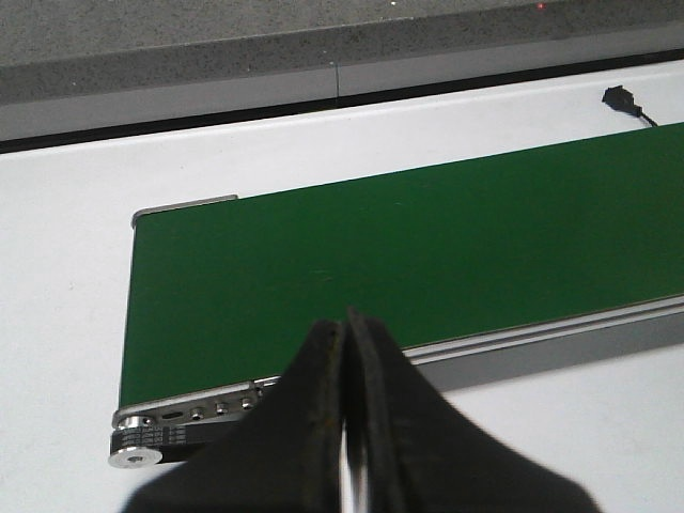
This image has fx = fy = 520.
Range to point (x=609, y=279)?
Answer: ~337 mm
Seen from the camera, which is farther off, point (x=646, y=24) or point (x=596, y=457)?
Answer: point (x=646, y=24)
Is it the case that point (x=420, y=182) is closer to the camera than point (x=246, y=426)?
Answer: nope
Compare point (x=215, y=381) with point (x=490, y=216): which one is closer to the camera?
Answer: point (x=215, y=381)
how far away is point (x=596, y=457) from point (x=420, y=182)
Answer: ~217 mm
